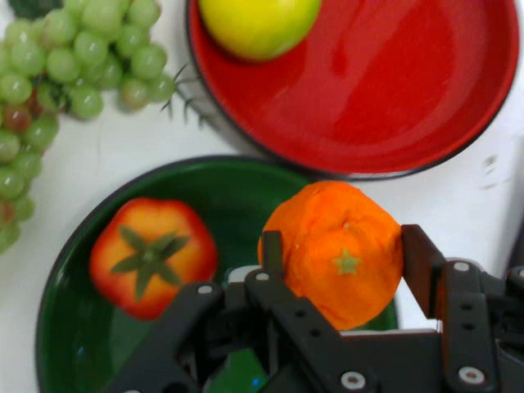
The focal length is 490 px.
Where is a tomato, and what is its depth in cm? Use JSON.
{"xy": [155, 247], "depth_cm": 29.0}
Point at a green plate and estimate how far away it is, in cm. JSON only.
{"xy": [86, 339], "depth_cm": 31.3}
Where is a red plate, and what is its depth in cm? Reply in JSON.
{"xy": [391, 85], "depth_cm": 37.5}
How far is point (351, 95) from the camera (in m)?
0.37
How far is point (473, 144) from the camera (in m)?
0.37
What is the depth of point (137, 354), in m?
0.11
